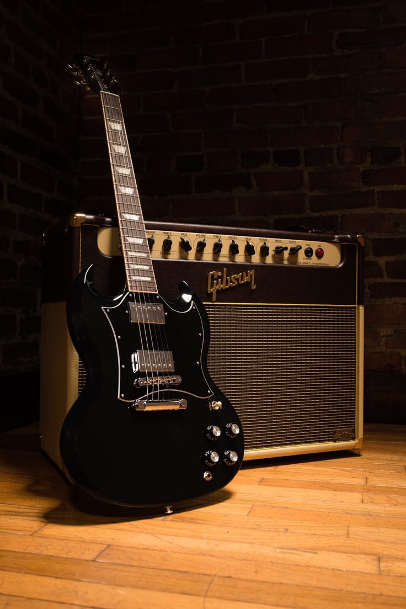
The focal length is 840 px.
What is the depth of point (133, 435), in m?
1.522
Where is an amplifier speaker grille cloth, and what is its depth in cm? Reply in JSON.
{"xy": [286, 370], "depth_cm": 185.8}
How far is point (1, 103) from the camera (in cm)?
211.0
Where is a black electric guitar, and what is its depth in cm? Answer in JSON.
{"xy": [142, 366], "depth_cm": 155.5}
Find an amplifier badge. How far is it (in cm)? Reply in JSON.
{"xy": [228, 281], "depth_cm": 181.1}
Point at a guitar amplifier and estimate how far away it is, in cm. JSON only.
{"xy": [249, 323], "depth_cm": 182.6}
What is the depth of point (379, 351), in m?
2.308
